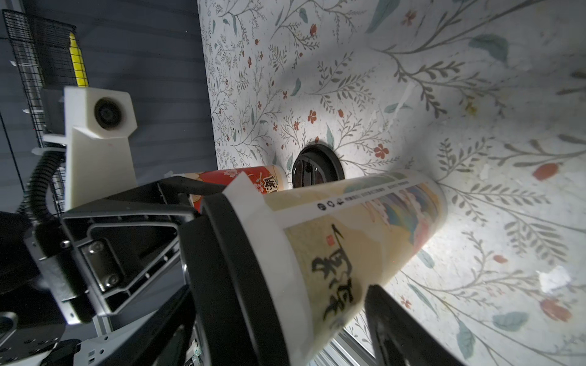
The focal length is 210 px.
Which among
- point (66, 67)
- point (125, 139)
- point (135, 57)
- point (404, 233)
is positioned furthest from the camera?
point (135, 57)

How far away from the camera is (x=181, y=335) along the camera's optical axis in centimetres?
8.1

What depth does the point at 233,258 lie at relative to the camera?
0.216 feet

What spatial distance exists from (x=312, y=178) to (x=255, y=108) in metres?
0.202

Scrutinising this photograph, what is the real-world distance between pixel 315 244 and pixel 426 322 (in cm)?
19.5

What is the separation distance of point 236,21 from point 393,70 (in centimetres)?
34.6

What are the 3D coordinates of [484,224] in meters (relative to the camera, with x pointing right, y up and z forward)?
(0.137, -0.027, 0.154)

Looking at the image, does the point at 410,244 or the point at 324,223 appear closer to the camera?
the point at 324,223

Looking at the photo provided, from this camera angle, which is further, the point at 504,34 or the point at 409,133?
the point at 409,133

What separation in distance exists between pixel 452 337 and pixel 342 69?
0.255 m

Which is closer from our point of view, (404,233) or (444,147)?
(404,233)

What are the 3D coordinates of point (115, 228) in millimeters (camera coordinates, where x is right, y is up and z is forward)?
(-107, -26, 120)

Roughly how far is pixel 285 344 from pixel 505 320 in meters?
0.185

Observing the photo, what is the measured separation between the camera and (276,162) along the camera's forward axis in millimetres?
364

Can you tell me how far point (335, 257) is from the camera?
0.083 metres

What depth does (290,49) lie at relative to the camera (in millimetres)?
283

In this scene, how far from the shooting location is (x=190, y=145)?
0.645 m

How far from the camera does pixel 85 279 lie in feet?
0.371

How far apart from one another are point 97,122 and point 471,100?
0.814 feet

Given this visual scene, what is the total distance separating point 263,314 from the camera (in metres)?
0.062

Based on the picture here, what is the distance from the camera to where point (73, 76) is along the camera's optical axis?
440 millimetres

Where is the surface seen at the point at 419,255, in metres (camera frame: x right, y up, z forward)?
(0.115, -0.062, 0.195)

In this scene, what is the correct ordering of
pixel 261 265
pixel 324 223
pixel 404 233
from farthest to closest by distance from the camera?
pixel 404 233 → pixel 324 223 → pixel 261 265
